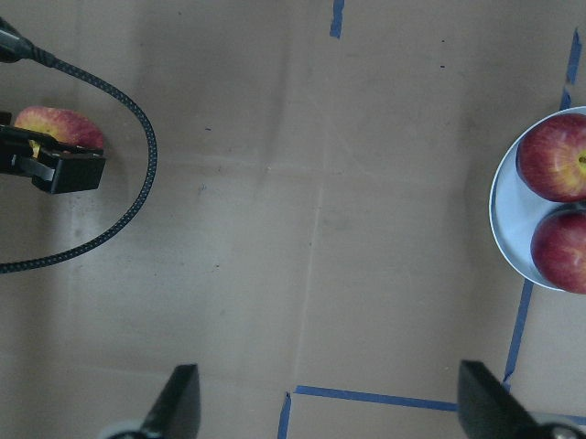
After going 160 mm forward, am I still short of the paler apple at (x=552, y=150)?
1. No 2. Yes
2. Yes
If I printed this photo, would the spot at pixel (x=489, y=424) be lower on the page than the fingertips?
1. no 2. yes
2. yes
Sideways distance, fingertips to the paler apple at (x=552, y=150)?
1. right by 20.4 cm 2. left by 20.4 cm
1. right by 20.4 cm
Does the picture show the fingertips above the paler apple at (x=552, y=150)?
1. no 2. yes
1. no
